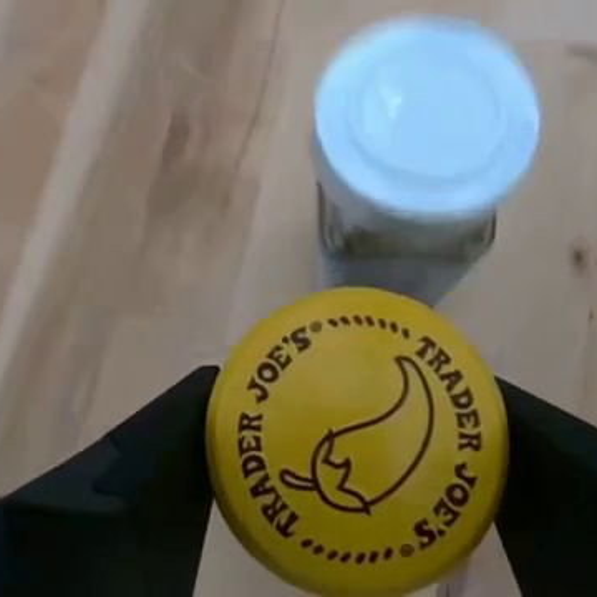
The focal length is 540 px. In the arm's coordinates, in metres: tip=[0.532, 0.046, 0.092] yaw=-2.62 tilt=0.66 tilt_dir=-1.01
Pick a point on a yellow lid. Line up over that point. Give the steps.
Yellow lid: pixel (357, 435)
Where the gripper would land: (349, 394)
Offset right in the image: about -0.001 m
Offset up in the image: about -0.010 m
Image right, in the arm's axes = (cos(yaw), sin(yaw)) = (cos(-2.62), sin(-2.62)) = (-0.867, -0.498)
Image up, in the arm's axes = (-sin(yaw), cos(yaw)) = (0.498, -0.867)
Move = offset right * image right + offset up * image up = -0.001 * (-0.867, -0.498) + (-0.010) * (0.498, -0.867) = (-0.004, 0.009) m
Target = tip + move = (0.532, 0.046) + (-0.004, 0.009) = (0.528, 0.055) m
Length of the move = sqrt((-0.004)^2 + 0.009^2) = 0.010 m
Lined up already (within 0.02 m)? 0.010 < 0.02, so yes
